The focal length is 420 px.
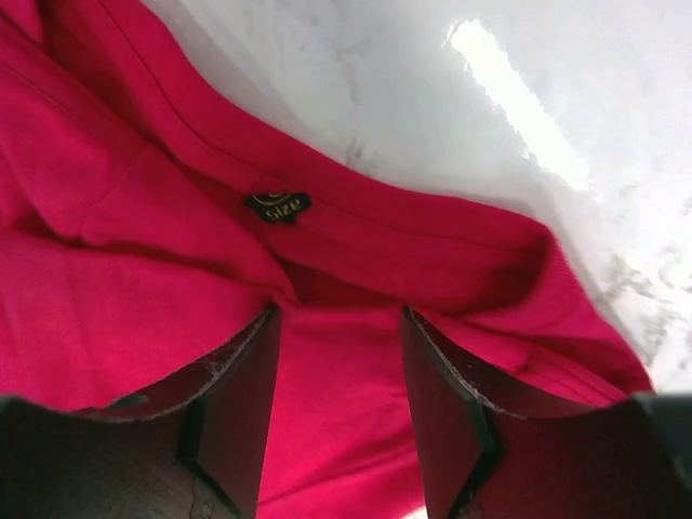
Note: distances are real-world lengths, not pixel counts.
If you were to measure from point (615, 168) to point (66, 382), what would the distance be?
209mm

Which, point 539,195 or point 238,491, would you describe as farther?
point 539,195

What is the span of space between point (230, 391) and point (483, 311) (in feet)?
0.317

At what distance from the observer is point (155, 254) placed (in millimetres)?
144

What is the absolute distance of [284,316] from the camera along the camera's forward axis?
15.3cm

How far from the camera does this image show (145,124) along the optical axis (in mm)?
130

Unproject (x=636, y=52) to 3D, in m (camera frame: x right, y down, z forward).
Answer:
(0.074, -0.053, 0.106)

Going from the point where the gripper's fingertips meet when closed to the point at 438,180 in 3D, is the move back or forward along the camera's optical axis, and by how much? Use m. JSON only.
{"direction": "back", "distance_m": 0.019}

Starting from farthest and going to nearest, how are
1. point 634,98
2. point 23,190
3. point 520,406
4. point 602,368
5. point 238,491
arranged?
point 602,368
point 23,190
point 634,98
point 238,491
point 520,406

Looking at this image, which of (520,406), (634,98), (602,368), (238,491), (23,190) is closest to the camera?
(520,406)

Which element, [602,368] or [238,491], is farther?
[602,368]

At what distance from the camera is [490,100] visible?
115mm

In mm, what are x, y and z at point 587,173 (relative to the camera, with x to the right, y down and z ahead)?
(73, -26, 125)

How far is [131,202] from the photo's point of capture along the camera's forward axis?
5.30 inches

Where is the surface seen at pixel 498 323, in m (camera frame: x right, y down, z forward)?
(0.055, 0.022, 0.149)

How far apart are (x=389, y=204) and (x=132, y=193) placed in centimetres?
8.2

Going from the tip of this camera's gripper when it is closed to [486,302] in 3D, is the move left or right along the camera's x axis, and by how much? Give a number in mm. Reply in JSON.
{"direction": "right", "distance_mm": 52}

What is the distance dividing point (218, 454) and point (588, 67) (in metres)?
0.126

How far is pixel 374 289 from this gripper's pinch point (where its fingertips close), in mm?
17

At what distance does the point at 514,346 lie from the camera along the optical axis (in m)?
0.154

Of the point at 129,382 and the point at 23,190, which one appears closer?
the point at 23,190

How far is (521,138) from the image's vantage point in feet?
0.397

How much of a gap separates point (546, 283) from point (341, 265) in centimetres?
7.0

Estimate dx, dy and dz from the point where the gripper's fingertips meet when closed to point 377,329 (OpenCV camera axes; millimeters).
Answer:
(14, 5, 8)

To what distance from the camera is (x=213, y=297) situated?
14.8 centimetres

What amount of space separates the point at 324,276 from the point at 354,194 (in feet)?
0.103

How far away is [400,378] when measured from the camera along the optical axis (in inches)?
6.52
